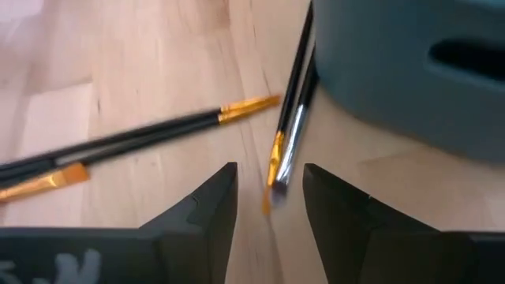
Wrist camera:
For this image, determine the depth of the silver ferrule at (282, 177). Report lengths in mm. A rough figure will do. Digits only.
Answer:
124
